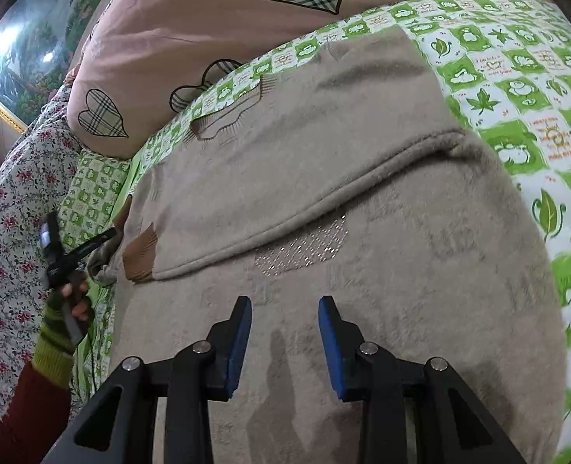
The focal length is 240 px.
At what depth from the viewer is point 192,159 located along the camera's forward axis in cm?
31.8

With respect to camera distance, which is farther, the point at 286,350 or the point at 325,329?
the point at 286,350

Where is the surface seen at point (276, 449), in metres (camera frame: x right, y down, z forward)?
(-0.005, 0.130, 0.100)

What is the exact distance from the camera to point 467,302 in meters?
0.079

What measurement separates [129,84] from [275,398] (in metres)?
0.607

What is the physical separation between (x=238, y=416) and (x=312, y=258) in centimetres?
12.2

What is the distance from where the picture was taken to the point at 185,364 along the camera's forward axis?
65 millimetres

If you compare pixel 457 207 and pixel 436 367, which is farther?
pixel 457 207

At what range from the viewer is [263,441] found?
106 millimetres

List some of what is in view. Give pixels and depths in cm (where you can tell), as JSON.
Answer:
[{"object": "pink duvet", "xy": [193, 42]}, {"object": "beige knit sweater", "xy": [325, 202], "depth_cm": 15.6}, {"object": "green-and-white patterned bed sheet", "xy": [520, 100]}]

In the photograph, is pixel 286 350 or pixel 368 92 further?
pixel 368 92

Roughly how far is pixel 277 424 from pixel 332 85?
28.3 cm

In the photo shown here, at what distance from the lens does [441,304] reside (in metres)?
0.087

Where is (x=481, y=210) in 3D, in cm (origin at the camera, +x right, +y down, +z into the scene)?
(9.1, -1.2, 8.4)

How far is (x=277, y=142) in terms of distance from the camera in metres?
0.228

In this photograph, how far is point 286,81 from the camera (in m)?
0.254

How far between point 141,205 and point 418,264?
0.439 m

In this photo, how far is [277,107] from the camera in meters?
0.246
